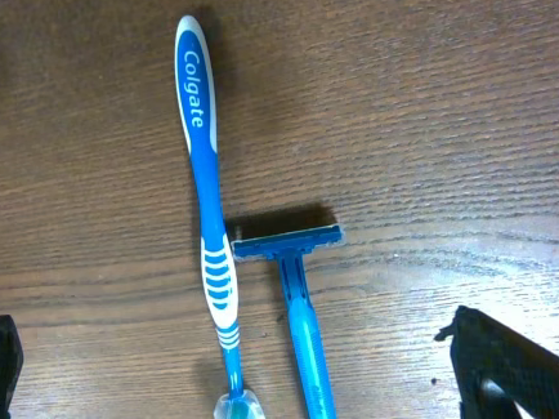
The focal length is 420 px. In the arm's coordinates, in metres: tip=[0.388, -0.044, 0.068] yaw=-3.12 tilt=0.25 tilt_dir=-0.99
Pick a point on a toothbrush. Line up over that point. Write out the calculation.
Toothbrush: at (201, 148)
Going straight down, the gripper lands at: (243, 240)
Gap right in the image ≈ -0.015 m
Gap up in the image ≈ 0.034 m
Image right, in the arm's axes = (cos(yaw), sin(yaw)) = (cos(-3.12), sin(-3.12)) = (-1.000, -0.022)
Image up, in the arm's axes = (-sin(yaw), cos(yaw)) = (0.022, -1.000)
Move = gap right · image right + gap up · image up = -0.015 · (-1.000, -0.022) + 0.034 · (0.022, -1.000) = (0.016, -0.034) m
Target = tip + move = (0.388, -0.044) + (0.016, -0.034) = (0.404, -0.078) m
Distance to move = √(0.016² + (-0.034)²) = 0.038 m
Lined up already (within 0.02 m)? 0.038 ≥ 0.02, so no
